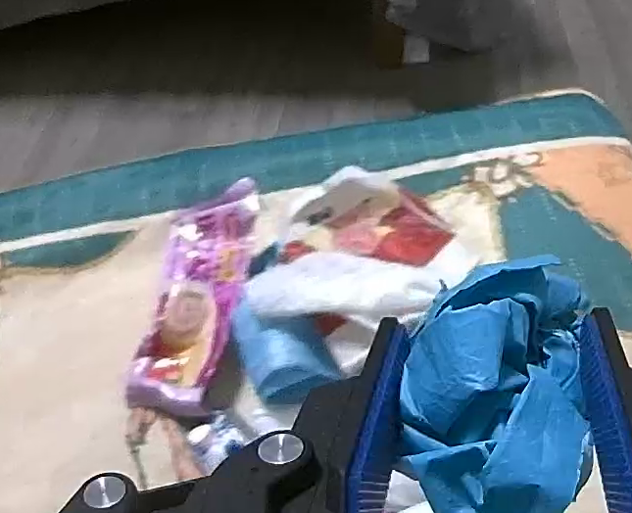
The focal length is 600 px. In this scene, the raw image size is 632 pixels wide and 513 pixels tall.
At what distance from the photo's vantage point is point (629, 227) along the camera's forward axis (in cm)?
29.9

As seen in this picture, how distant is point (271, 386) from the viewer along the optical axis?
0.835 feet

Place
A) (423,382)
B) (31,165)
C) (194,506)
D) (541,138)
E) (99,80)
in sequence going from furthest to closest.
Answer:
(99,80)
(31,165)
(541,138)
(423,382)
(194,506)

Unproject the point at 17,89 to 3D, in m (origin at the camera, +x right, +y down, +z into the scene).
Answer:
(-0.494, -0.237, 0.857)

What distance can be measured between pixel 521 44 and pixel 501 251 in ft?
2.00

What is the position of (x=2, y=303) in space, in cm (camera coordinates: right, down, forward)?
(-19.0, 3.2, 32.5)

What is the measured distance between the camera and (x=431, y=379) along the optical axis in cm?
10.2

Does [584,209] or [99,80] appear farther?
[99,80]

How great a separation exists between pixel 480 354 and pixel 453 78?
72.4cm

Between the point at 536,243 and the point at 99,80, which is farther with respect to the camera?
the point at 99,80

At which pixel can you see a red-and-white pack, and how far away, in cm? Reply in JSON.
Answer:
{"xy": [391, 234], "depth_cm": 28.6}

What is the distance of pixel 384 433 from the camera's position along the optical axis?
0.10 metres

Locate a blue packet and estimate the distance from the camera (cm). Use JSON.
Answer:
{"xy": [283, 351], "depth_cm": 25.2}

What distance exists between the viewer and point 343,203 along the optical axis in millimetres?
280

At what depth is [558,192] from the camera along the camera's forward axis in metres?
0.32

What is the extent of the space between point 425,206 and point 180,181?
148mm

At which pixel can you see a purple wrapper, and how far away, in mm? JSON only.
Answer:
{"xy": [195, 303], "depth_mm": 294}

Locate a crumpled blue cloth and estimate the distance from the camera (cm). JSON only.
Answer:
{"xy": [499, 410], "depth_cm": 9.8}

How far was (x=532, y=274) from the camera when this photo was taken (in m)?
0.11

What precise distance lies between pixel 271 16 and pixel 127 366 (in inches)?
28.72

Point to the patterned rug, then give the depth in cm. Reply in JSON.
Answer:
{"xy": [9, 400], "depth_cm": 29.3}

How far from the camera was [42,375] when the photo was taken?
30.0cm
